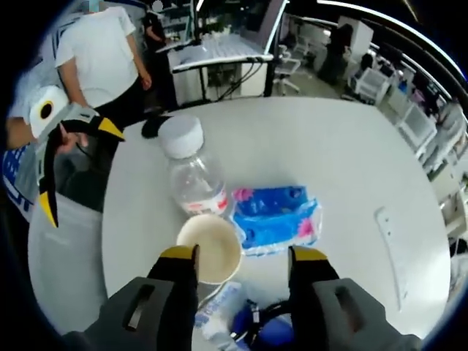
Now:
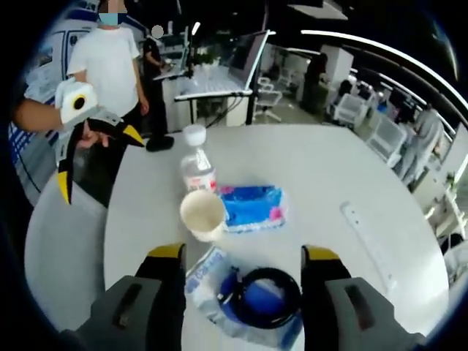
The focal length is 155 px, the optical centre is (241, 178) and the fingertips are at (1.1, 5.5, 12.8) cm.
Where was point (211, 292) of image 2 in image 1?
[223, 326]
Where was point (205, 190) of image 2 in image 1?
[210, 214]
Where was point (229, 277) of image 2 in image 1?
[244, 310]
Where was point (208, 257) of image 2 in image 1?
[219, 292]
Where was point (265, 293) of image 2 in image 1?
[283, 327]
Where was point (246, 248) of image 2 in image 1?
[266, 275]
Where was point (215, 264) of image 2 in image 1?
[227, 298]
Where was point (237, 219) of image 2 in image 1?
[256, 238]
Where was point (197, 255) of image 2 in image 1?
[204, 293]
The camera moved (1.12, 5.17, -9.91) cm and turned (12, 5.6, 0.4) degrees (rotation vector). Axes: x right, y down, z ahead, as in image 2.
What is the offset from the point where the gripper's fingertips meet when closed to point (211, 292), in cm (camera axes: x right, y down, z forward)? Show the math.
Match in image 1: (223, 326)
Lens distortion: too large to triangulate
Estimated depth ≈ 19.0 cm
Right of the camera ≈ -4.7 cm
Down from the camera ≈ 17.9 cm
From the fingertips = (right, down, depth) − fingertips = (-4.7, 17.9, 19.0) − (1.1, 5.5, 12.8) = (-5.8, 12.4, 6.2) cm
Between the fingers? no
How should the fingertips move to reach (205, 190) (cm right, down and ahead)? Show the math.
Match in image 1: (210, 214)
Lens distortion: small
Corrected for the turn = (210, 214) rotated by (-12, -5.6, -0.4) degrees = (191, 252)
Shift in y = 252 − 190 = 62 px
Pixels from centre = 252 − 178 = 74 px
Depth = (focal length × move down − pixels from centre × move ahead) / shift = (155 × 5.17 − 74 × (-9.91)) / 62 = (801.35 − (-733.34)) / 62 = 1534.69 / 62 = 24.8 cm
Right of the camera ≈ -6.0 cm
Down from the camera ≈ 2.0 cm
From the fingertips = (right, down, depth) − fingertips = (-6.0, 2.0, 24.8) − (1.1, 5.5, 12.8) = (-7.1, -3.5, 12.0) cm
Between the fingers? no
